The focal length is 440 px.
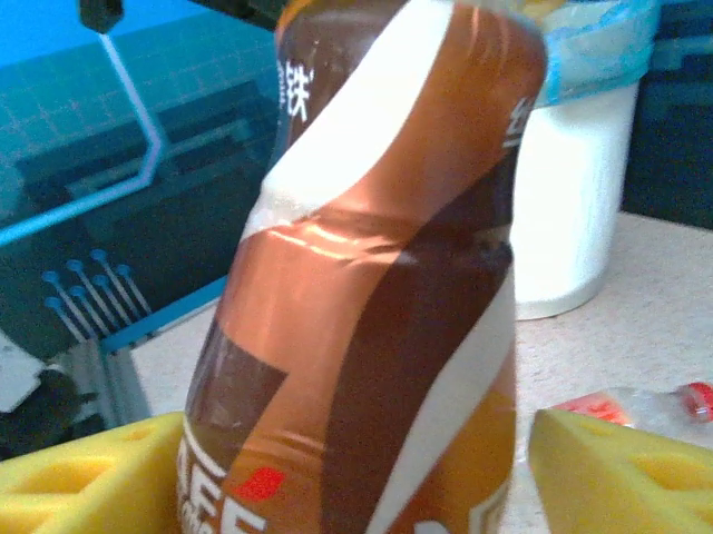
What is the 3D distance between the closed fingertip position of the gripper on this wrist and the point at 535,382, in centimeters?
39.8

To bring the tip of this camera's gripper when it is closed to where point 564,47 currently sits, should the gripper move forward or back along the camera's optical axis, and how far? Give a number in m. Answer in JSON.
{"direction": "forward", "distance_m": 0.244}

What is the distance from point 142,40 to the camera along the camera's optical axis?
63.2cm

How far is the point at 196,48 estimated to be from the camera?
0.674 meters

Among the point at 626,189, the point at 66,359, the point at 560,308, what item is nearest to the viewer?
the point at 560,308

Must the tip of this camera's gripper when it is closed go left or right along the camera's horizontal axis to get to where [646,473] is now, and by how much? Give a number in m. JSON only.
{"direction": "right", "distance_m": 0.043}

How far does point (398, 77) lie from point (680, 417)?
43.9 centimetres

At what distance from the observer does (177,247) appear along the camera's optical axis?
0.759m

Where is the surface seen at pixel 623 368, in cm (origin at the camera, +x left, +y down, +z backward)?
(-26.3, 9.7, -42.8)

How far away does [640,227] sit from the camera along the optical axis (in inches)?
24.32

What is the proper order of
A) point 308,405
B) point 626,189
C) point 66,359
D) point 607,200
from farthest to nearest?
point 66,359 → point 626,189 → point 607,200 → point 308,405

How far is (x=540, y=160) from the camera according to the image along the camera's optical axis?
39.6 cm

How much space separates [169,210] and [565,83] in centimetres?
62.0

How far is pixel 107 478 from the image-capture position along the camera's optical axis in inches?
2.55

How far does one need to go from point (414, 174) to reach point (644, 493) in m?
0.055

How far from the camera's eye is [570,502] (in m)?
0.081

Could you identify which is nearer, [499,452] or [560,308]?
[499,452]

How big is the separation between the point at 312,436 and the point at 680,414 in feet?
1.413

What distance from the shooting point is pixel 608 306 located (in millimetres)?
504

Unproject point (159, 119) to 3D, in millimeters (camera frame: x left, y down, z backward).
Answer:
(311, -239, -679)

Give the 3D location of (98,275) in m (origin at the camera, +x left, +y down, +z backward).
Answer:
(0.423, 0.006, -0.704)

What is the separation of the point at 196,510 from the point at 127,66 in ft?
2.398

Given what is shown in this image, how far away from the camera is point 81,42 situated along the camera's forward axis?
595mm

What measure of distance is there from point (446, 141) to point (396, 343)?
2.7 centimetres

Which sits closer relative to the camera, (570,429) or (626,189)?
(570,429)

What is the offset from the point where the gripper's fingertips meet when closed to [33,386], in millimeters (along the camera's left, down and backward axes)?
(292, 69, -293)

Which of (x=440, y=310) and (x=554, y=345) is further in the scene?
(x=554, y=345)
